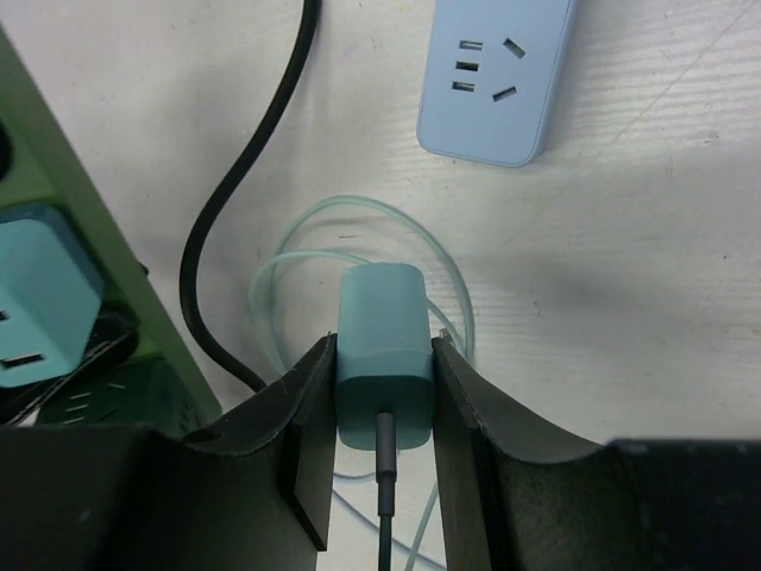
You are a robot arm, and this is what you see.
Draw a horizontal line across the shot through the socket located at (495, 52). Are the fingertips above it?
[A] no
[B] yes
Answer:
[A]
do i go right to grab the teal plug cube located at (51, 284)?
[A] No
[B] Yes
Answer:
[A]
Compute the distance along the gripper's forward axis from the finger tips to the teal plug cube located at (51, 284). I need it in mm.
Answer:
11 mm
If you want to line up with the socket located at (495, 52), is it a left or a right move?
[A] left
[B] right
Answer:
[B]
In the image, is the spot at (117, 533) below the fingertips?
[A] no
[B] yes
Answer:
[B]
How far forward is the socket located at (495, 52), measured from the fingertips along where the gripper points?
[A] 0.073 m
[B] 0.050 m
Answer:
[A]
